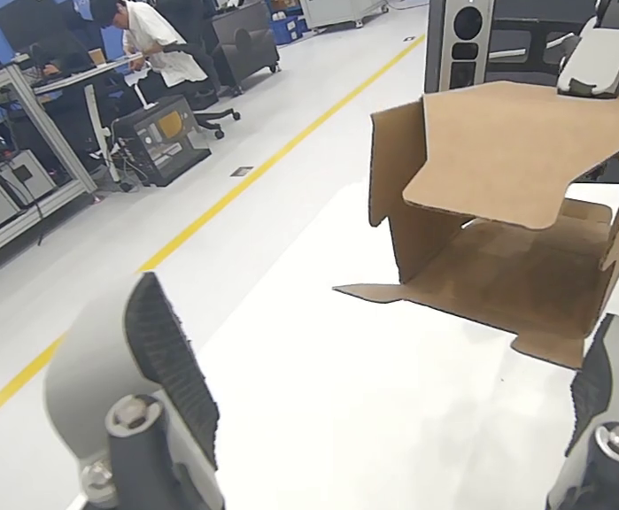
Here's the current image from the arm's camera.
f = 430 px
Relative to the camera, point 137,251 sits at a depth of 2.32 m.
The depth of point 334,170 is 2.38 m.
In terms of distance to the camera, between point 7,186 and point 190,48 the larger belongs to point 190,48.
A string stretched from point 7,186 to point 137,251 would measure 1.02 m.
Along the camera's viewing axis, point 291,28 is 5.75 m out.
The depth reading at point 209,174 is 2.88 m.
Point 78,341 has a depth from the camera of 0.09 m.
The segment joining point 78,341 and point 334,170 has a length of 2.35 m.
